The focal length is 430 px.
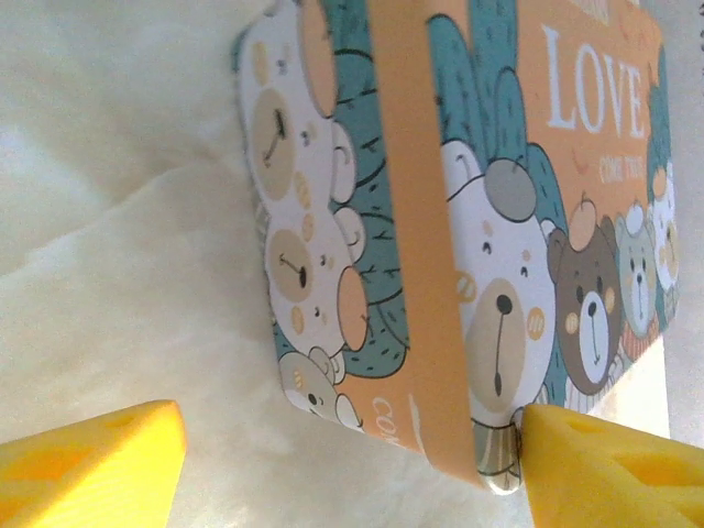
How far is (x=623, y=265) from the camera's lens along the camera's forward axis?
13.5 centimetres

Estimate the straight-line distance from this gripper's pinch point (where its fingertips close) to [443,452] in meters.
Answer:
0.021

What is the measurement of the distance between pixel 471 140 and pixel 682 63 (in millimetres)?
533

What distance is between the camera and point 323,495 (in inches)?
5.86

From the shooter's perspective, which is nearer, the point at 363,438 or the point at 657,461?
the point at 657,461

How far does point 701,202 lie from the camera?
0.460m

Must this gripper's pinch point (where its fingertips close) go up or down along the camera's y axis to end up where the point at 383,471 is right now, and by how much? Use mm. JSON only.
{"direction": "down", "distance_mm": 45}

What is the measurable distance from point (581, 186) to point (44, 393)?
0.141 metres

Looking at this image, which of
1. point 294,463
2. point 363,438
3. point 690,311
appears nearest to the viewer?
point 294,463

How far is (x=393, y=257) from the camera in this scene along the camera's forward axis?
92 mm

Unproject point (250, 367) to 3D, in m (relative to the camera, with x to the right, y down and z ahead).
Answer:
(-0.029, 0.030, 0.131)

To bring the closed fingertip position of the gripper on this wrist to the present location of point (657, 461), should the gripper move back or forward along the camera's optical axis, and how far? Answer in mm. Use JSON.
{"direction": "back", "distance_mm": 23}

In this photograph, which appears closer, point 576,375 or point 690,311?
point 576,375

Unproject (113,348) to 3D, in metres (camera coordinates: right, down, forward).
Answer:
(-0.057, 0.020, 0.106)

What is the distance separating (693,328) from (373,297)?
55.1cm

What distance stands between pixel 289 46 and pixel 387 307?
69mm

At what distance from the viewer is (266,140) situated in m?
0.122

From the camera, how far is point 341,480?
15.4cm

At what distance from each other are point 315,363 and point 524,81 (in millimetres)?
87

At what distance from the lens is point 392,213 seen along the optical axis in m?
0.090

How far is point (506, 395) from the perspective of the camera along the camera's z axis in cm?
8.7

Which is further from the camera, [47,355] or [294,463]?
[294,463]

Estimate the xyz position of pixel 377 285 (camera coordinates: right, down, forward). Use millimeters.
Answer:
(7, 4, 97)

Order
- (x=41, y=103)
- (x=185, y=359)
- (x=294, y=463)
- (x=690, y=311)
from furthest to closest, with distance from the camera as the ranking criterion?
(x=690, y=311), (x=294, y=463), (x=185, y=359), (x=41, y=103)

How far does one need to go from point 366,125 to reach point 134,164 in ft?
0.201

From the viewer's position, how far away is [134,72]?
110mm

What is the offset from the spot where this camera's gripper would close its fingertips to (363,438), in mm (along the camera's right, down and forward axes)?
(6, 30, 68)
